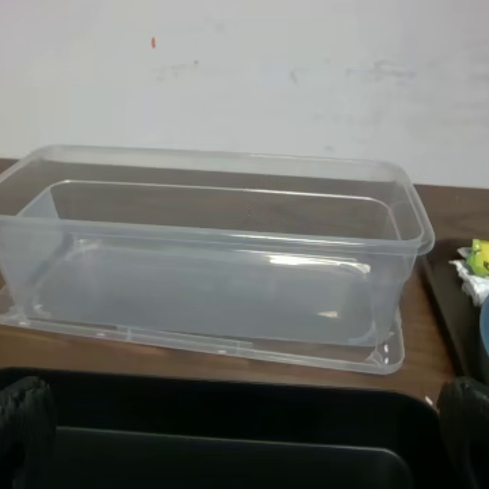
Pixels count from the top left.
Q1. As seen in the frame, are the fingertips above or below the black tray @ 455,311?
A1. below

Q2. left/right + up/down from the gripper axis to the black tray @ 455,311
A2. 17.3 centimetres to the right, 13.6 centimetres down

